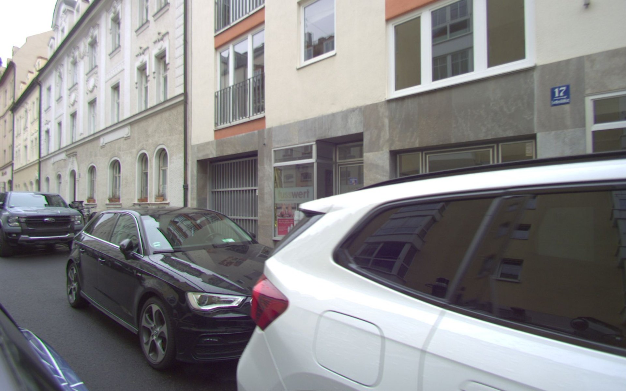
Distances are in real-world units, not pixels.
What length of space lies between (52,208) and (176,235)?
23.2ft

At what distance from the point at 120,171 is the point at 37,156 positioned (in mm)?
17593

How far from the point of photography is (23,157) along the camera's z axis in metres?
30.7

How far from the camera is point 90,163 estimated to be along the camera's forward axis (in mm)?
17259

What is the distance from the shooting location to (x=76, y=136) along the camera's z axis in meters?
20.0

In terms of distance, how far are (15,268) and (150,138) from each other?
6336 mm

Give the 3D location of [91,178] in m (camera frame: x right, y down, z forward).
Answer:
(-11.85, -0.84, 17.80)

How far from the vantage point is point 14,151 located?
3480 cm

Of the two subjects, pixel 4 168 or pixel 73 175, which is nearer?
pixel 73 175

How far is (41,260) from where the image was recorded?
28.3 feet

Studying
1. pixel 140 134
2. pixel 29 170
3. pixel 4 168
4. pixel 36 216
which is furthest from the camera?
pixel 4 168

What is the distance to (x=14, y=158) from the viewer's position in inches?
1359

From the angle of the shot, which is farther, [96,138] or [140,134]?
[96,138]

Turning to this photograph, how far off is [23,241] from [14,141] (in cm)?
3503

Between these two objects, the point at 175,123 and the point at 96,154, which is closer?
the point at 175,123

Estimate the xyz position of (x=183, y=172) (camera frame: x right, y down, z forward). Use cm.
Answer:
(-410, -70, 1070)

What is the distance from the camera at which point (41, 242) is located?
9.14 m

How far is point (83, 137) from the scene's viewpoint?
18.2 meters

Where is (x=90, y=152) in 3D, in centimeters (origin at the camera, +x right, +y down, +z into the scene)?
(-1156, -218, 1728)

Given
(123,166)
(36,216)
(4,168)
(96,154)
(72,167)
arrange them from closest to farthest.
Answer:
(36,216), (123,166), (96,154), (72,167), (4,168)

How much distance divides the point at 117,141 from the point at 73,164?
726cm

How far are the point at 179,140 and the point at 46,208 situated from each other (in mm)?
4285

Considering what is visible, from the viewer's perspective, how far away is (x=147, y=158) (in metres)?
12.6
